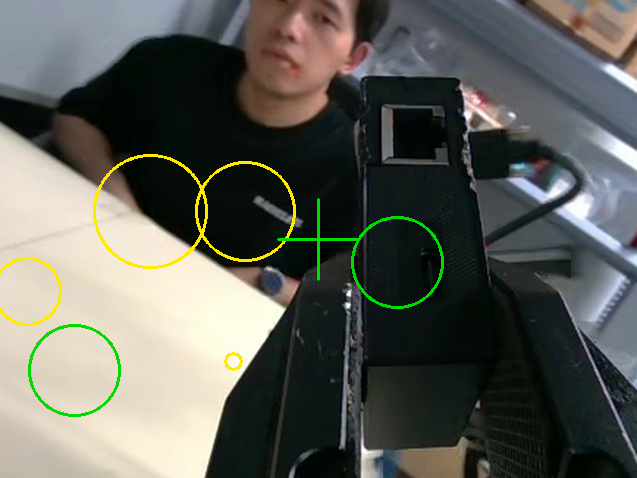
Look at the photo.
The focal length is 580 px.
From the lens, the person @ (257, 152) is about 89.0 centimetres away.
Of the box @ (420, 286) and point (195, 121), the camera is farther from point (195, 121).
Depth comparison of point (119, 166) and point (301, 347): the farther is point (119, 166).
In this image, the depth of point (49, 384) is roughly 37.9 centimetres.
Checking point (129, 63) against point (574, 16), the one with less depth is point (129, 63).
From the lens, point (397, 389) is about 8.8 centimetres away.
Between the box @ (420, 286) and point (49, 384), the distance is 35.5 centimetres.
